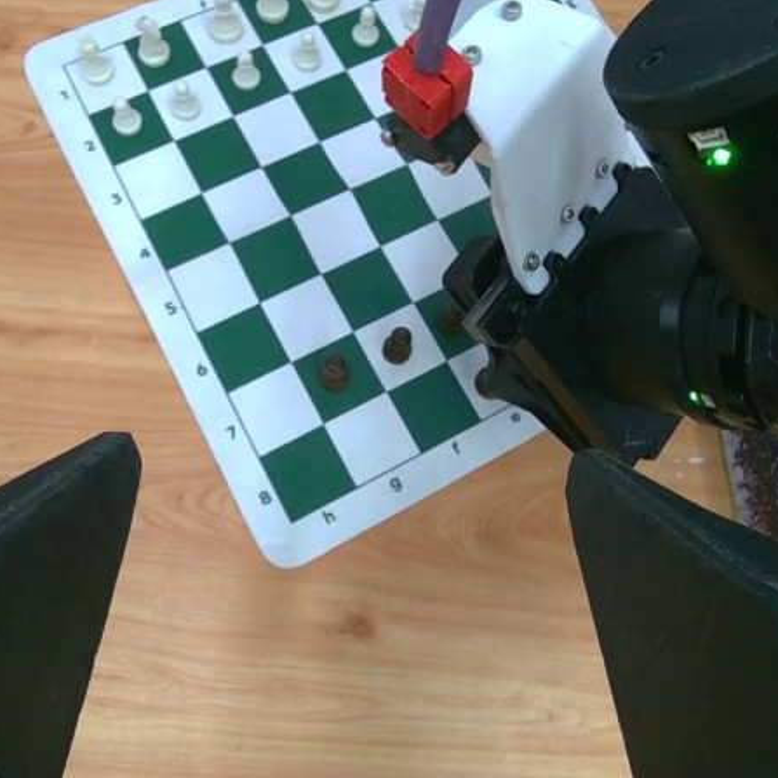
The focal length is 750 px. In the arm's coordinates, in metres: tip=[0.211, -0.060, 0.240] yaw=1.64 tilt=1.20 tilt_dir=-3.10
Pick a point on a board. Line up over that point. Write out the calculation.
Board: at (286, 234)
Where the gripper would land: (319, 556)
Gap right in the picture ≈ -0.023 m
Gap up in the picture ≈ 0.171 m
Picture right, in the arm's axes = (cos(yaw), sin(yaw)) = (cos(1.64), sin(1.64)) = (-0.069, 0.998)
Picture up, in the arm's axes = (-sin(yaw), cos(yaw)) = (-0.998, -0.069)
Move = gap right × picture right + gap up × picture up = -0.023 × (-0.069, 0.998) + 0.171 × (-0.998, -0.069) = (-0.169, -0.035) m
Goal = tip + move = (0.211, -0.060) + (-0.169, -0.035) = (0.042, -0.095) m
Distance to move = √((-0.169)² + (-0.035)²) = 0.173 m
Lined up to begin with (within 0.02 m)? 0.173 ≥ 0.02, so no
